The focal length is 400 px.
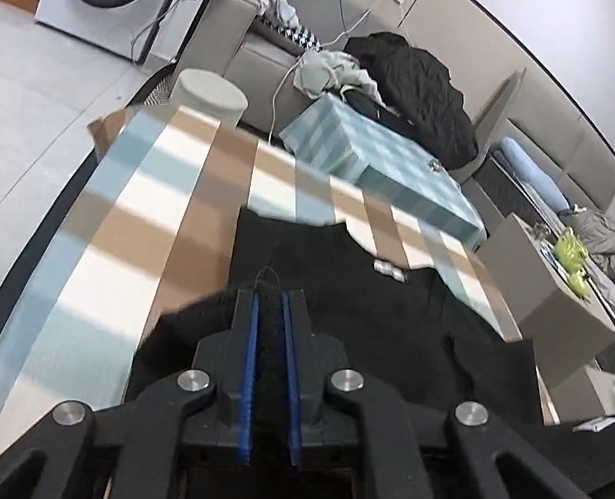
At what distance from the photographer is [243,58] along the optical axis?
165.4 centimetres

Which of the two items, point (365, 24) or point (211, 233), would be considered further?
point (365, 24)

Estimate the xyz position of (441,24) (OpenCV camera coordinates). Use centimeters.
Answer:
(95.7, -149.9, 235.0)

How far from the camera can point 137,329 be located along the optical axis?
298 mm

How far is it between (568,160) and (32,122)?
13.046 feet

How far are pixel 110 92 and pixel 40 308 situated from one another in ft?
5.218

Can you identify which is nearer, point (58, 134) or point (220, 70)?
point (58, 134)

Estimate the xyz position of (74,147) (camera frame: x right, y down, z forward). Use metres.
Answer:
(-0.780, -0.326, 1.161)

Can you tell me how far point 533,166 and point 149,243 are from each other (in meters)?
3.285

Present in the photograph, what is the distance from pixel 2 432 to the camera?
0.577ft

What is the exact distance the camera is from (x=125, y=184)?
1.337 feet

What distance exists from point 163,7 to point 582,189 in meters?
3.898

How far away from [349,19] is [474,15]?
0.948m

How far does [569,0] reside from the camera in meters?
2.312

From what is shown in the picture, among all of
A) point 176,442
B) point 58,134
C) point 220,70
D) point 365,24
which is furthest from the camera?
point 365,24

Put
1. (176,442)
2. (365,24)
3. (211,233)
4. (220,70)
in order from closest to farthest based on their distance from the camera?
(176,442) → (211,233) → (220,70) → (365,24)

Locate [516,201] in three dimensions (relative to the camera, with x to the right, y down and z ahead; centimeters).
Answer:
(160.5, -31.9, 279.6)

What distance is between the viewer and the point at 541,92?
8.987 ft

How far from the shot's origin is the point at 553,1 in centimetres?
232.1

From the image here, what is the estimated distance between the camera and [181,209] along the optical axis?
43.6 centimetres

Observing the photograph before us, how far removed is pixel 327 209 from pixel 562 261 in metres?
1.043

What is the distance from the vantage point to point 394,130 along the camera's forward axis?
1942 millimetres

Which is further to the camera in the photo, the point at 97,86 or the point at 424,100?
the point at 424,100
